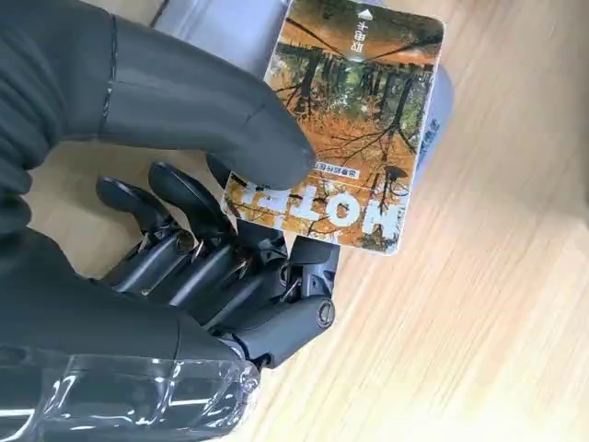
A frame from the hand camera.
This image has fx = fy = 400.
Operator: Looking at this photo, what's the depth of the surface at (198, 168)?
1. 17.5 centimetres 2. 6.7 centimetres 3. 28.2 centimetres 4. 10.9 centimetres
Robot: 1.
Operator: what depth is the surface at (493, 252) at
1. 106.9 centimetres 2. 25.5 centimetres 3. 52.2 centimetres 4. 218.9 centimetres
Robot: 2.
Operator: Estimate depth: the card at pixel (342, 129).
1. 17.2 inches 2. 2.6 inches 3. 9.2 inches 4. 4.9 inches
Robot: 4.
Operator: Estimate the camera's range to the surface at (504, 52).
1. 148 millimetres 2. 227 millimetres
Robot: 2.
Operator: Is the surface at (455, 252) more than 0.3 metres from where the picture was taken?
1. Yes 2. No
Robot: 2.
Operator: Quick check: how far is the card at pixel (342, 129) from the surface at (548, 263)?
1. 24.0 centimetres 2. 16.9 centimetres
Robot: 1.
